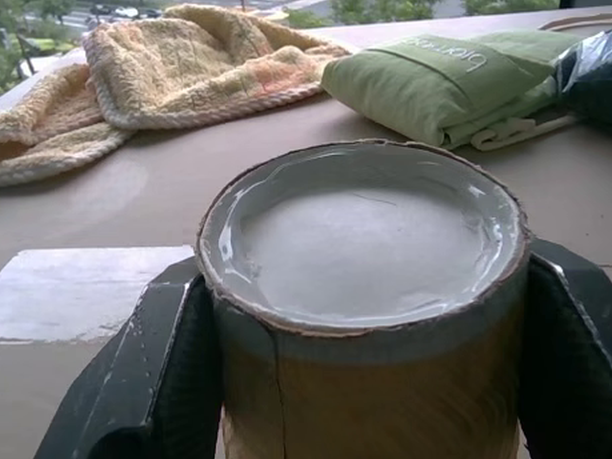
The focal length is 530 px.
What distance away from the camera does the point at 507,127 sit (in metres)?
0.28

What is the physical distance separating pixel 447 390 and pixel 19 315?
186 millimetres

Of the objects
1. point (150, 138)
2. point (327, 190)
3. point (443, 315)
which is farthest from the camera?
point (150, 138)

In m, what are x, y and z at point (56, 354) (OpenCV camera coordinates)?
(-0.086, 0.043, 0.181)

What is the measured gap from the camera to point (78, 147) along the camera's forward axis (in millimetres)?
333

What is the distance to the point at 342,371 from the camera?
2.60 inches

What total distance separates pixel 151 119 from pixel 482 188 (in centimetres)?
30.3

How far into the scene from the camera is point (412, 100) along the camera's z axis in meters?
0.29

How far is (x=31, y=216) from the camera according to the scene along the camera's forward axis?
0.905 ft

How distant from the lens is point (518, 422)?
0.08m

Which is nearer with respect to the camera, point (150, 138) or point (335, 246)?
point (335, 246)

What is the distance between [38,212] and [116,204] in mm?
43

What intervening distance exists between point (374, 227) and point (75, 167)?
28.6cm

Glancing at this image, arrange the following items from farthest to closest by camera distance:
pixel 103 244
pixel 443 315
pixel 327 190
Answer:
pixel 103 244, pixel 327 190, pixel 443 315

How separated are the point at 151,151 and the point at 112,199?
0.06m

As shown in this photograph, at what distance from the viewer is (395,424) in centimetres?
6.9

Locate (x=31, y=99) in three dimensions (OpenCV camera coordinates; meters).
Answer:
(-0.185, -0.088, 0.353)

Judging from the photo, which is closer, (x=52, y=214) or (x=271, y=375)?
(x=271, y=375)

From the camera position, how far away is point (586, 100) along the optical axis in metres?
0.29

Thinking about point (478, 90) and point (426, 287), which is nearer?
point (426, 287)

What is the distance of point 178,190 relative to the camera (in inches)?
11.27

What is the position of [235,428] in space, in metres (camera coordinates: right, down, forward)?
(-0.011, 0.032, 0.083)
